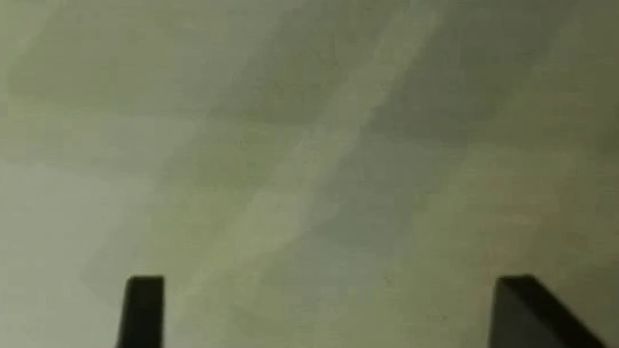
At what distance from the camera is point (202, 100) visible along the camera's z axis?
57.6 centimetres

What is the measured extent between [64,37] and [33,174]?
95 millimetres

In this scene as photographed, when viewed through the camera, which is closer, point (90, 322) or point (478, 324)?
point (90, 322)

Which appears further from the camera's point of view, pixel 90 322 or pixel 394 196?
pixel 394 196

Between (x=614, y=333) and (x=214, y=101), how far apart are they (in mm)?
330

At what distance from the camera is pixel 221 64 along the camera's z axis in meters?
0.58

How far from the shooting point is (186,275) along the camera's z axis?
558 mm

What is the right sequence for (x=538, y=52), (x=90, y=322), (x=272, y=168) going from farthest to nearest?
1. (x=538, y=52)
2. (x=272, y=168)
3. (x=90, y=322)

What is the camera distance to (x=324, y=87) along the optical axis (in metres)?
0.60

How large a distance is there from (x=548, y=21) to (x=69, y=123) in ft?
1.17

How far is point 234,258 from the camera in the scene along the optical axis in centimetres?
56.8

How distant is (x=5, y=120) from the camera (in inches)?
21.13

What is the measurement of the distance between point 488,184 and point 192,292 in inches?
8.87

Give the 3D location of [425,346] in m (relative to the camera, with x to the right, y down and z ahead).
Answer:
(0.078, 0.120, 0.598)

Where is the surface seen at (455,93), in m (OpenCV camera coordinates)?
(0.101, -0.057, 0.627)

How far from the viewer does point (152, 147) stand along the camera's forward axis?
0.56 meters

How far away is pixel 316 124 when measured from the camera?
596mm

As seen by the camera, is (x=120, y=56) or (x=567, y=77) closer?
(x=120, y=56)

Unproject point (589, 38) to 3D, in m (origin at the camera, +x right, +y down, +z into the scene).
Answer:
(0.201, -0.098, 0.662)

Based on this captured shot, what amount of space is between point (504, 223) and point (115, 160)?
279mm

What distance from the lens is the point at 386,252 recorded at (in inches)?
23.56

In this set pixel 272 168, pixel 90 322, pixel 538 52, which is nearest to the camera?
pixel 90 322

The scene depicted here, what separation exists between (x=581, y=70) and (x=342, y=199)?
0.20 metres
